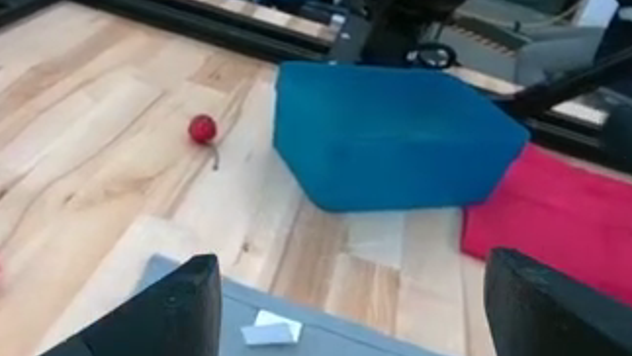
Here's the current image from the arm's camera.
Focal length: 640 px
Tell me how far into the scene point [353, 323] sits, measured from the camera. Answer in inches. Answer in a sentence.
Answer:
The estimated depth of point [353, 323] from the camera is 14.8 in.
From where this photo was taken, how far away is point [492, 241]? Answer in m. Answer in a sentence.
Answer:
The estimated depth of point [492, 241] from the camera is 0.486 m.
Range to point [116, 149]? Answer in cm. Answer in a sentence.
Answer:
Seen from the camera, point [116, 149] lies at a depth of 46.6 cm.
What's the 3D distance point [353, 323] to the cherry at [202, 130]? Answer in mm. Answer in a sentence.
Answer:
The distance of point [353, 323] from the cherry at [202, 130] is about 209 mm.
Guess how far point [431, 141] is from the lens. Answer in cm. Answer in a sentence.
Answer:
Measured from the camera, point [431, 141] is 46.8 cm away.
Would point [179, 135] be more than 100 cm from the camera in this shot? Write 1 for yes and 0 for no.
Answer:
0
